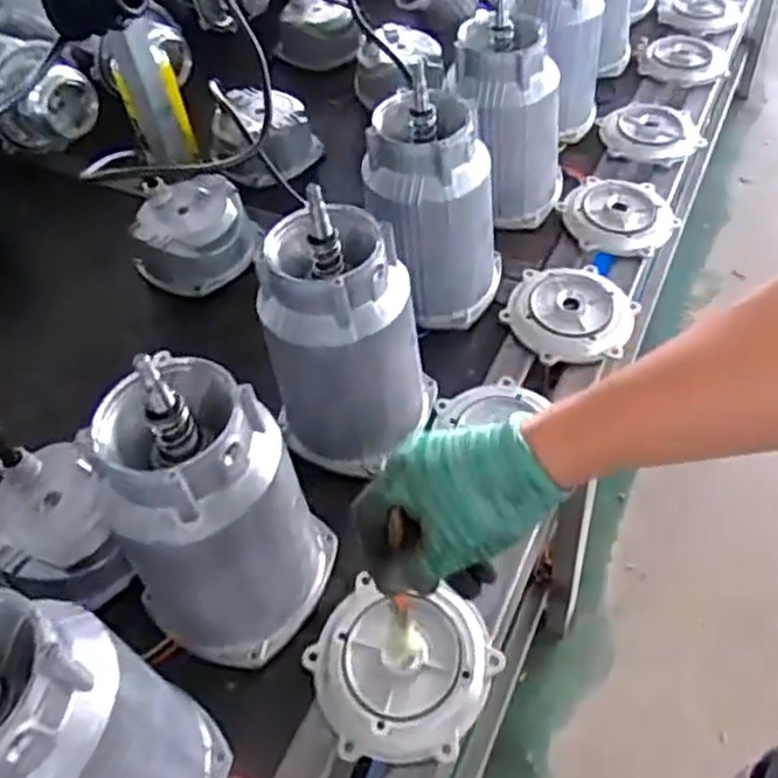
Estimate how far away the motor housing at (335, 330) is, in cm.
63.3
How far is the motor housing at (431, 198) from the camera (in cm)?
75.0
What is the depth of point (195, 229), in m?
0.83
